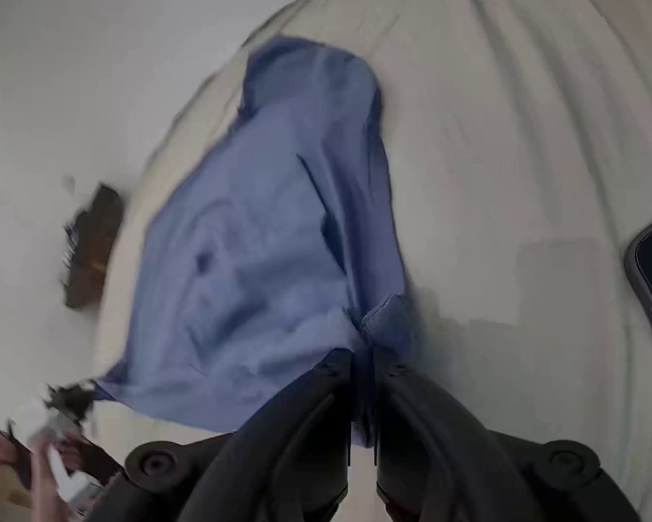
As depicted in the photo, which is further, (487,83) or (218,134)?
(218,134)

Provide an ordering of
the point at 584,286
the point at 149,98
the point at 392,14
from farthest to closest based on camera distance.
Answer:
the point at 149,98, the point at 392,14, the point at 584,286

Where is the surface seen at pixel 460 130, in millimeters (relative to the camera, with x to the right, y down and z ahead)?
(90, -88, 161)

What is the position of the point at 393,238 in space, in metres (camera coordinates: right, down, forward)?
(0.042, -0.014, 0.170)

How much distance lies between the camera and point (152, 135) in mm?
1296

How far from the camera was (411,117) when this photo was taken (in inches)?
7.57

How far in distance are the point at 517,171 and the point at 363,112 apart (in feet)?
0.464

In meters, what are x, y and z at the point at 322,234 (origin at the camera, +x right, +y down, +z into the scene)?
(-0.003, -0.019, 0.201)

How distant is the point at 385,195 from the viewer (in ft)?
0.602

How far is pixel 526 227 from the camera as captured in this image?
4.74 inches

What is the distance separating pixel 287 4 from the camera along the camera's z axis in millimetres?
835

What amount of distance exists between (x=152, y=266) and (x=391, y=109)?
0.538 meters

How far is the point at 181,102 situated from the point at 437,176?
1.506m

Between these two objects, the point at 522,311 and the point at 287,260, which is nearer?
the point at 522,311

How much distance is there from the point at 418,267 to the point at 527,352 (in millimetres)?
77

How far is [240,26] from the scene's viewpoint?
898 mm

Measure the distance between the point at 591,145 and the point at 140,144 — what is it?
1.861m

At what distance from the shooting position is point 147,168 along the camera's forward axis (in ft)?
4.463

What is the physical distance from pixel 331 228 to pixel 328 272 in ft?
0.105

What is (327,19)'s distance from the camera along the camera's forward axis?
1.397 feet

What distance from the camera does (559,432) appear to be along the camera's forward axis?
0.082 m

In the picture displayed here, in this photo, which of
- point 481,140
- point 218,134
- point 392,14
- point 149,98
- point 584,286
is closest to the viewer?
point 584,286

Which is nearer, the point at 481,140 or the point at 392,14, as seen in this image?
the point at 481,140
